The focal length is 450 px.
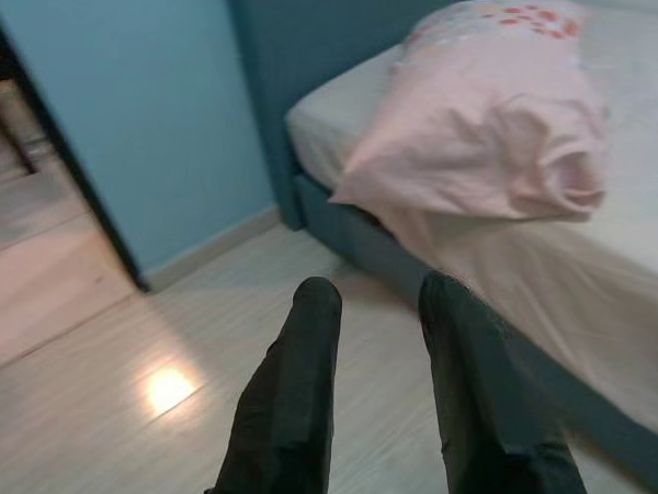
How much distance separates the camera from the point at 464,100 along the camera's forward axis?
23.44 inches

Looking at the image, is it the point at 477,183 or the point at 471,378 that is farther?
the point at 477,183

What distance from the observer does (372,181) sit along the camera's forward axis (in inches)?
25.69

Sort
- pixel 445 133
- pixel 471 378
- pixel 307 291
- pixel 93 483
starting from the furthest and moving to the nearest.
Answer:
pixel 93 483 > pixel 445 133 > pixel 307 291 > pixel 471 378

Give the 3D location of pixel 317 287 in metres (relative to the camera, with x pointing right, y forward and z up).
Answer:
(-0.003, 0.101, -0.009)

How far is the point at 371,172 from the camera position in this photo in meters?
0.647

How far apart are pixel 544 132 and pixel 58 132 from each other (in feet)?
2.923

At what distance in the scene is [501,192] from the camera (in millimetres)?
618

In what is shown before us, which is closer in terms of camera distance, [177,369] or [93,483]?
[93,483]

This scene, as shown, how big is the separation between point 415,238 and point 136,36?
25.95 inches

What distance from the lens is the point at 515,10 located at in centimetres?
76.7

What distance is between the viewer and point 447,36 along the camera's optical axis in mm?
739

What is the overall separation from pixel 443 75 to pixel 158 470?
2.772 feet

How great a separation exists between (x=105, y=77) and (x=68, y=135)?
137 mm

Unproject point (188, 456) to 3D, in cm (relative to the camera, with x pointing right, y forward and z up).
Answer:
(-26.8, 84.5, -39.8)

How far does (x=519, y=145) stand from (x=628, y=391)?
365 mm

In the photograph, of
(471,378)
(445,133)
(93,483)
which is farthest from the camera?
(93,483)

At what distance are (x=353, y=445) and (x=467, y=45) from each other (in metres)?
0.724

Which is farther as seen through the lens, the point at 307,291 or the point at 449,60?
the point at 449,60

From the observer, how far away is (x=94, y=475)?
0.839m

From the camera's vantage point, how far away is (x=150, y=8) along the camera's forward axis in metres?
0.854

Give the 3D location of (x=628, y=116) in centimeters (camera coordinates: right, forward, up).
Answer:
(51.2, 75.5, 22.2)

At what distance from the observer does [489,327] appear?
0.078 meters
